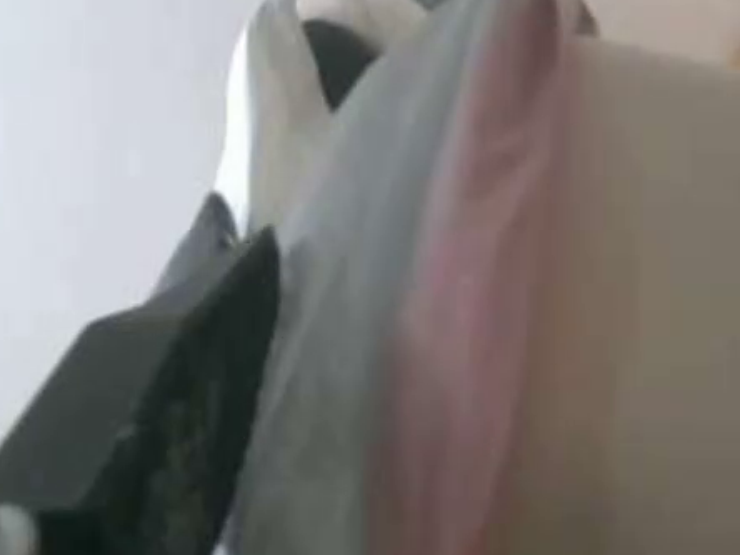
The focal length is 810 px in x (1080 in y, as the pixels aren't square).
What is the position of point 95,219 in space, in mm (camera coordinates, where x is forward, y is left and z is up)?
(1384, 428, 71)

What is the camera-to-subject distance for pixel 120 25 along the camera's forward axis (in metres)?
1.105

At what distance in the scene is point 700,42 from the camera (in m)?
0.649

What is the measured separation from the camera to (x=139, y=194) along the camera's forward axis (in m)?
1.277

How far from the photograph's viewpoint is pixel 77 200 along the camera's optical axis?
1383 millimetres

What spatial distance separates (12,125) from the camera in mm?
1373

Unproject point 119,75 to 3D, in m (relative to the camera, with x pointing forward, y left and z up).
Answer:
(1.160, 0.331, 0.206)

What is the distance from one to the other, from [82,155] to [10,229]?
1.087 feet

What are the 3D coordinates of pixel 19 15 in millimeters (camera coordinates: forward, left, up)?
(1220, 481, 276)

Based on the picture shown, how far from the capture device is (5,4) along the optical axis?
1.221 metres

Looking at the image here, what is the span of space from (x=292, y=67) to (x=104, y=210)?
622mm

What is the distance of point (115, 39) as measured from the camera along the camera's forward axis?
1.127 m

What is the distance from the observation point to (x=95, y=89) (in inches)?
47.51

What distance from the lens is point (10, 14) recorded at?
122.7 cm
